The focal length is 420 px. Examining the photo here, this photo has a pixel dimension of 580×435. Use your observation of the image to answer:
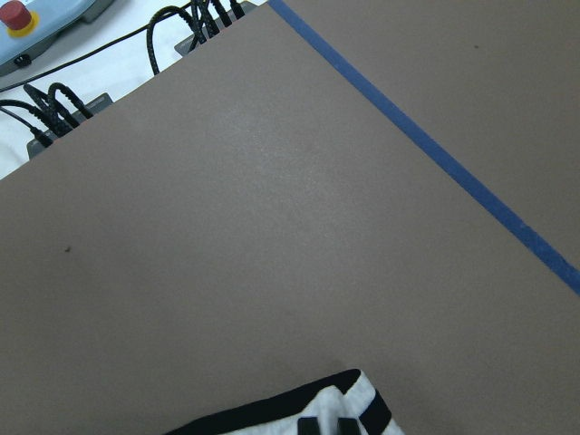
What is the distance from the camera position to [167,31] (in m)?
0.462

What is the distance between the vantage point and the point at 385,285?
231mm

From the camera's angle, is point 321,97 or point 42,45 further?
point 42,45

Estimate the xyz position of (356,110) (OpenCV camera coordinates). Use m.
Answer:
(0.043, -0.070, 0.278)

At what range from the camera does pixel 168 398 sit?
221 mm

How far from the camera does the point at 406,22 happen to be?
0.989ft

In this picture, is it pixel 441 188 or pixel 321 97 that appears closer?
pixel 441 188

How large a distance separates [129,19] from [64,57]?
0.276 feet

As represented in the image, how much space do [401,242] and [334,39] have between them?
160 mm

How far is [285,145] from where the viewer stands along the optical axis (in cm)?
27.4

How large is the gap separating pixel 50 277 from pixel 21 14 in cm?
33.3

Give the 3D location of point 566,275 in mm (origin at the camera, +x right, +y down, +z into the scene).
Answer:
(145, 31, 220)

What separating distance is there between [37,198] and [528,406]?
1.030 ft

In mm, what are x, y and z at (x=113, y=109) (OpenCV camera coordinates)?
(-129, -78, 304)

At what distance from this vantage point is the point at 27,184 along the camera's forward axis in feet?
0.943

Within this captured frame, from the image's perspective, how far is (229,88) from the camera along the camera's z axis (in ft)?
0.978

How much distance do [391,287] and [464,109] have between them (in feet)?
0.416

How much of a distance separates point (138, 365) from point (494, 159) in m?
0.237

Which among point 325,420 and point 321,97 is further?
point 321,97

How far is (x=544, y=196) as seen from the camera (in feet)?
0.782

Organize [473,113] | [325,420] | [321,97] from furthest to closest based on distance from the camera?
[321,97] > [473,113] > [325,420]

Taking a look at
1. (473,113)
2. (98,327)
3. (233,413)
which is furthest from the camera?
(473,113)

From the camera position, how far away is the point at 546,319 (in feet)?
0.700
